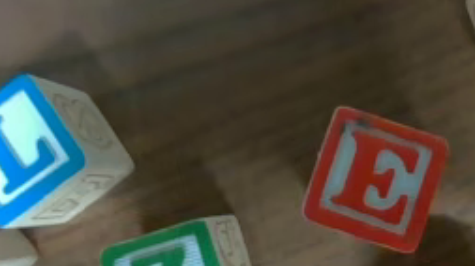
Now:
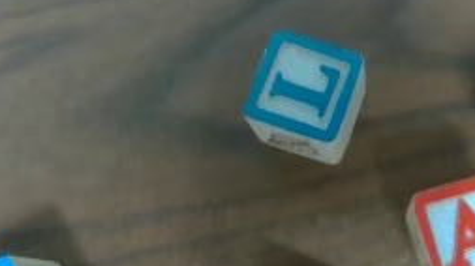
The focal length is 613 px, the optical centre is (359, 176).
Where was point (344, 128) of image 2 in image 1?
out of view
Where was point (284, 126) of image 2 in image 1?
out of view
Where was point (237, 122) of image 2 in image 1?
out of view
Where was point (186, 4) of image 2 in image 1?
out of view
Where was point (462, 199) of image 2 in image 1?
out of view
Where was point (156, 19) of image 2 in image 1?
out of view
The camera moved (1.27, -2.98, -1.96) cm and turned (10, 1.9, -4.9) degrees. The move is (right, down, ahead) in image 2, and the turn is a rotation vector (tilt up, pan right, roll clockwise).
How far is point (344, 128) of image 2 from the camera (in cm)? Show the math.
Match in image 1: out of view, so can't triangulate
Depth by eye ≈ 19.2 cm
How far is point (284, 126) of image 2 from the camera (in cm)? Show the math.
Match in image 1: out of view, so can't triangulate
Depth by eye ≈ 18.4 cm
